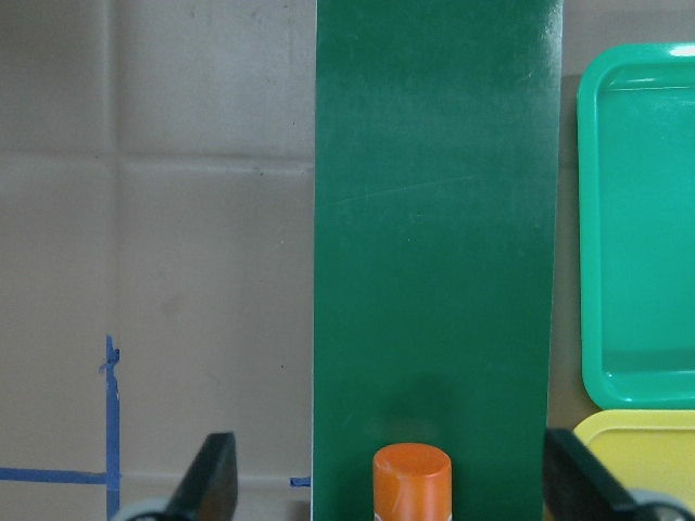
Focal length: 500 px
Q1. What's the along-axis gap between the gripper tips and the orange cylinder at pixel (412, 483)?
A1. Approx. 0.108 meters

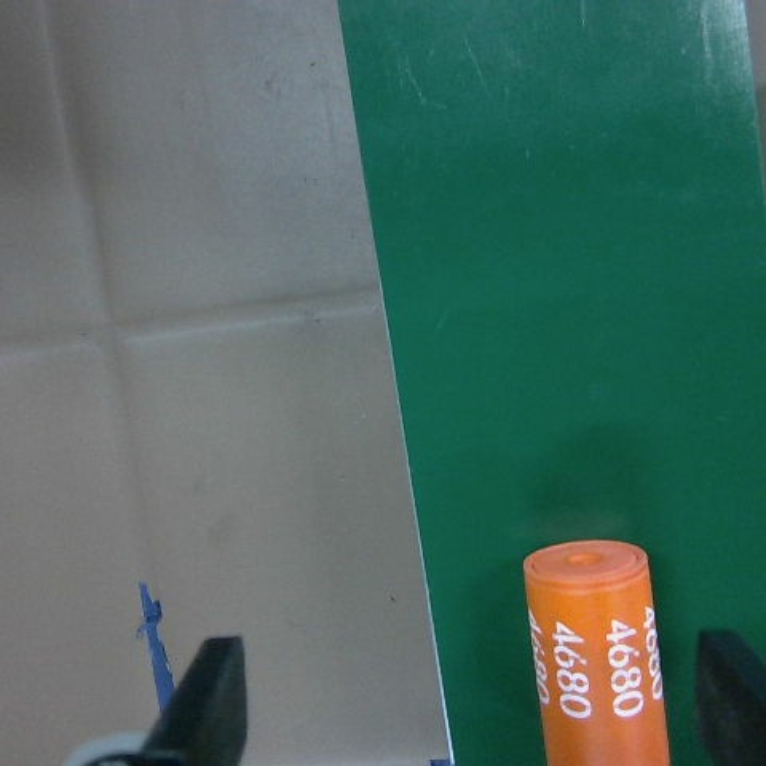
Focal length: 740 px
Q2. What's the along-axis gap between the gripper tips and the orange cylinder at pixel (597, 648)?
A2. Approx. 0.070 meters

